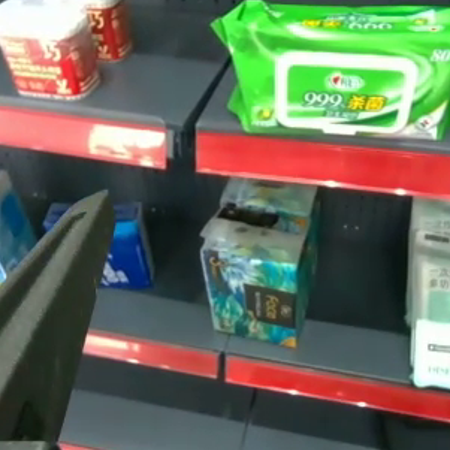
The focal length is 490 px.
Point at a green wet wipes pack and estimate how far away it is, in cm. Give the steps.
Position in the image: (352, 68)
Opposite edges: (348, 134), (351, 7)
Apparent size = sqrt((351 - 348)^2 + (134 - 7)^2) = 127 px
Physical size ≈ 10.7 cm
Depth = focal length * physical size / apparent size = 490 * 10.7 / 127 = 41.3 cm
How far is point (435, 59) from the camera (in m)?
0.395
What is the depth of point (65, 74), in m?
0.475
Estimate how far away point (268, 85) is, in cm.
42.4
